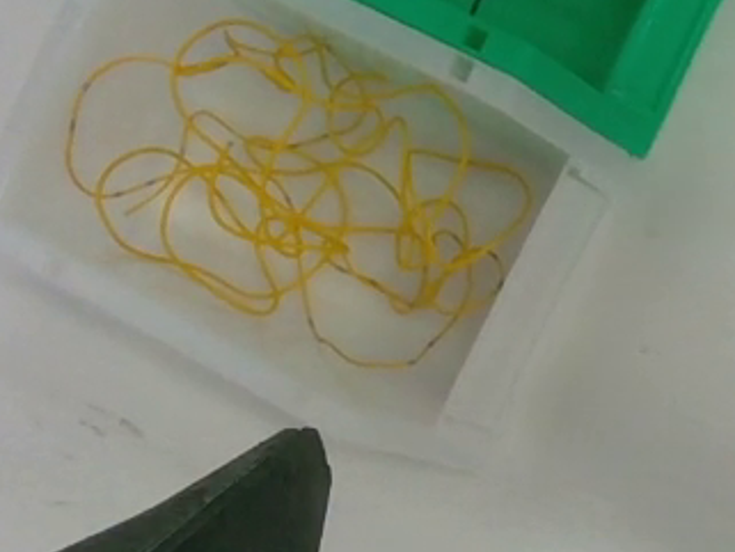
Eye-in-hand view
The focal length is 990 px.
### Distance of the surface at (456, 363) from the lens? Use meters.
Maybe 0.374 meters.

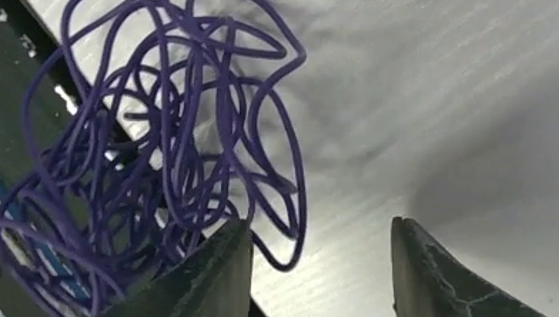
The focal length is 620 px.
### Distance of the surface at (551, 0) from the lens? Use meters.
Maybe 0.114 meters.

